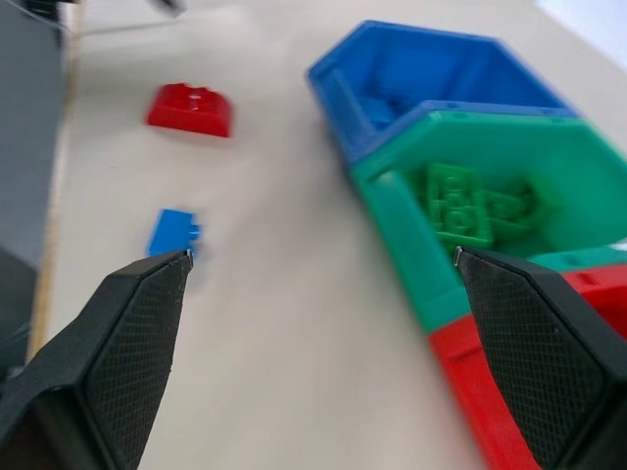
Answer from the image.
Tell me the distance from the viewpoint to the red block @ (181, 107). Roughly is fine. The camera is 0.28 m from the red block @ (181, 107).
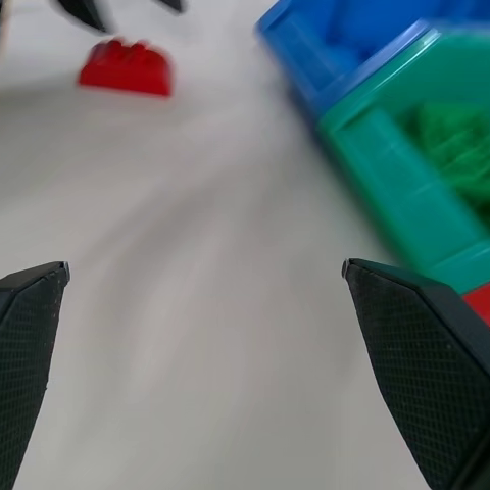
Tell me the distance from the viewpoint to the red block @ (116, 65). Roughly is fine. The camera is 0.25 m from the red block @ (116, 65).
